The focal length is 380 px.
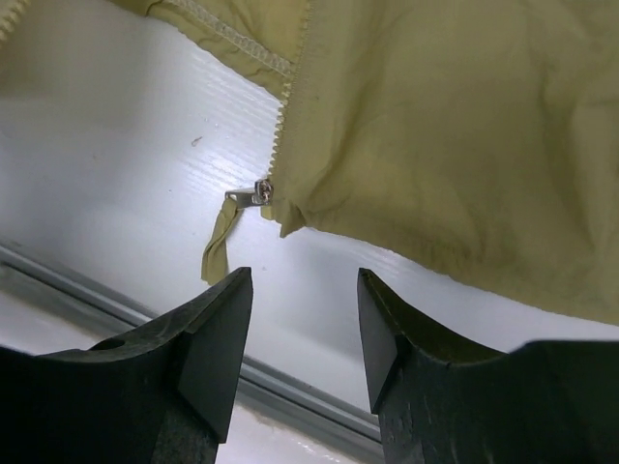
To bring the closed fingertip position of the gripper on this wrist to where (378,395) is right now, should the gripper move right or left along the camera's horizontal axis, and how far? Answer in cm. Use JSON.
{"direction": "right", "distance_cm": 2.1}

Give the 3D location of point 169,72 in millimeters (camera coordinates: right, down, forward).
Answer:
(-67, -70, 169)

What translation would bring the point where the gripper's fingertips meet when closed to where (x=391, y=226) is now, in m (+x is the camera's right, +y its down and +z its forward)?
(0.040, -0.020, 0.027)

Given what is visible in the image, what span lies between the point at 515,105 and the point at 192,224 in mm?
158

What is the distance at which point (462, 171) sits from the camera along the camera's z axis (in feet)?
0.524

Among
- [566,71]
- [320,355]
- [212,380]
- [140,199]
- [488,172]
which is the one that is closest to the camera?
[212,380]

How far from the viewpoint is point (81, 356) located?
6.1cm

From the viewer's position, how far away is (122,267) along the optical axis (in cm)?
21.6

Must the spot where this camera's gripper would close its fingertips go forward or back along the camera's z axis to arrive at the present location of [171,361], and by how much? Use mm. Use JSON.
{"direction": "back", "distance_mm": 80}

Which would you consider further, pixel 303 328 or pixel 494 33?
pixel 303 328

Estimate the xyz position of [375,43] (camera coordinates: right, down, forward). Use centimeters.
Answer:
(2.2, -7.0, 14.2)

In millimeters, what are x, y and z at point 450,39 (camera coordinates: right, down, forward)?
(49, -71, 140)

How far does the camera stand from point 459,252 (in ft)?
0.575

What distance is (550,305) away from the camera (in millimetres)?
177

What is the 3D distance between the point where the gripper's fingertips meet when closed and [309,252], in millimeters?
45

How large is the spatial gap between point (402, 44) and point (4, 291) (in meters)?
0.267

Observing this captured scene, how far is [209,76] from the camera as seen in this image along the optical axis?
6.58 inches

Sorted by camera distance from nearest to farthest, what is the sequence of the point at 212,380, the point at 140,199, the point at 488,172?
the point at 212,380 → the point at 488,172 → the point at 140,199

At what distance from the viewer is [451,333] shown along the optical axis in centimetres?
8.7

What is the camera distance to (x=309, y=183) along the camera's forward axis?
16.7cm

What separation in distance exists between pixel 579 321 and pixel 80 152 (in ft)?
0.863

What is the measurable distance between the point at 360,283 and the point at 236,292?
4.7cm

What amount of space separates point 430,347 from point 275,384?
7.13 inches

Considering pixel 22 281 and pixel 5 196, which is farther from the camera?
pixel 22 281

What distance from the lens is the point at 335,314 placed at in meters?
0.206

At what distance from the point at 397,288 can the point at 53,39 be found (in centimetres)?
19.9

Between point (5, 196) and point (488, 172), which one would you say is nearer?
point (488, 172)
